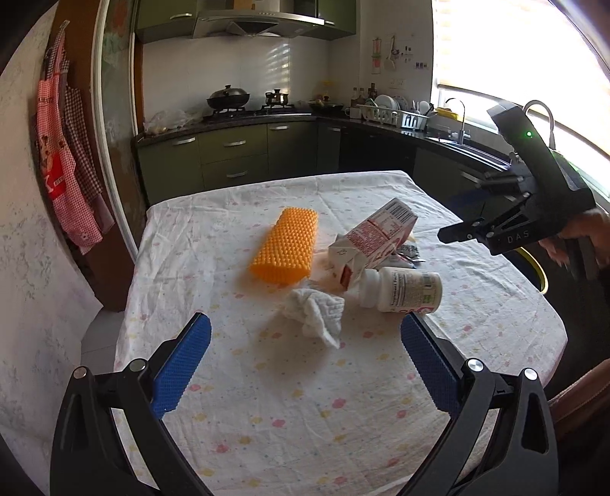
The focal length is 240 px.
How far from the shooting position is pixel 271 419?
0.474ft

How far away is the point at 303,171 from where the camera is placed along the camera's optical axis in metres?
1.71

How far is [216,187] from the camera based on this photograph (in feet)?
4.79

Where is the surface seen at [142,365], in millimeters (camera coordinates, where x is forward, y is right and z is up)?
(61, -56, -40)

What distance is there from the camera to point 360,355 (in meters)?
0.19

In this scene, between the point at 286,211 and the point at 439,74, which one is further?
the point at 439,74

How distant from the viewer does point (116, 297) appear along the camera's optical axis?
93.5 centimetres

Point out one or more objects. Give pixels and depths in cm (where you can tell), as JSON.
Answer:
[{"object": "counter", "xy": [293, 118], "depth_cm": 144.6}, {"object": "bin", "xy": [539, 273]}]

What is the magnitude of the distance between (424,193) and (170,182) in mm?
1416

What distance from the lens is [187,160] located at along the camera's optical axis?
1272 mm

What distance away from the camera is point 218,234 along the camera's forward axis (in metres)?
0.35

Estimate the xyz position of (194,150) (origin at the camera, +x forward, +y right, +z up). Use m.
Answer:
(1.260, -0.676, 0.635)

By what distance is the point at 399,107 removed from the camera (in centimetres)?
135.1

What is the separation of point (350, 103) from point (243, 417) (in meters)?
2.11

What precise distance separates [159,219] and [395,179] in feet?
1.77

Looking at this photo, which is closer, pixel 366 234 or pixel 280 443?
pixel 280 443

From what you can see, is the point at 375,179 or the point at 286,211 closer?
the point at 286,211

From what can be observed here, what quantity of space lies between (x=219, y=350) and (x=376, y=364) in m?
0.14
